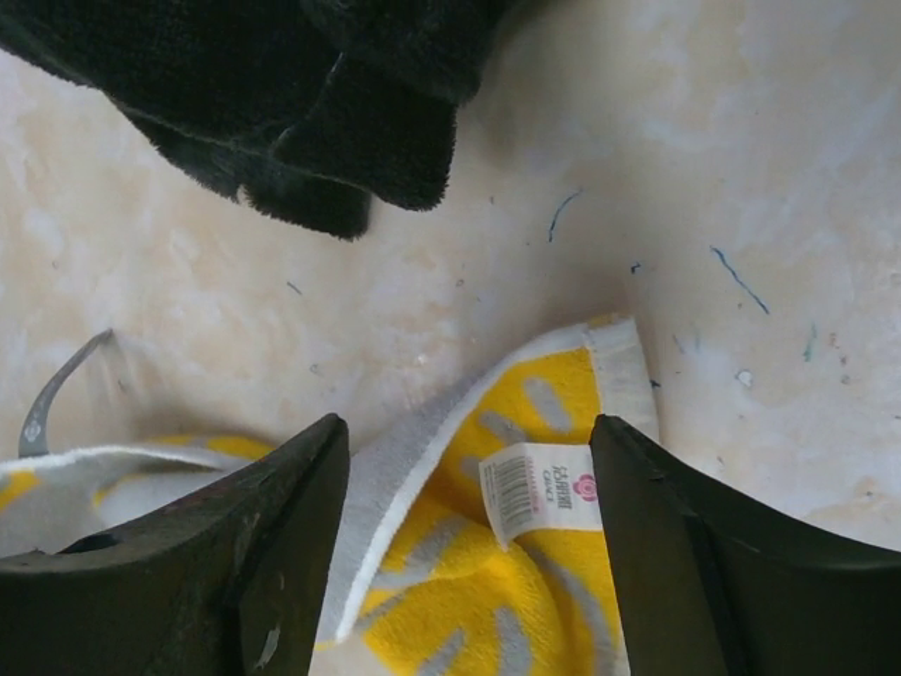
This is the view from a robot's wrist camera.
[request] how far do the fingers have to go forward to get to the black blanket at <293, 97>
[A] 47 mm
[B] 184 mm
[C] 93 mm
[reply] [A] 47 mm
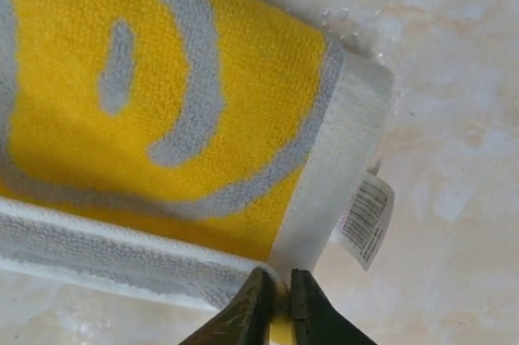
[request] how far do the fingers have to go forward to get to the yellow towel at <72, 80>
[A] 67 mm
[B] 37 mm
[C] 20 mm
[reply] [B] 37 mm
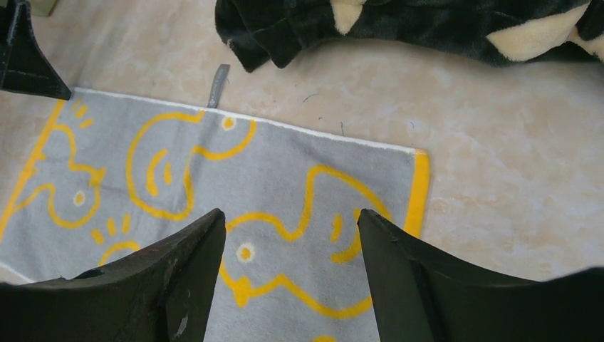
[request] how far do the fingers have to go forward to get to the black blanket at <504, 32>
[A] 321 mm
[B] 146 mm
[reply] [B] 146 mm
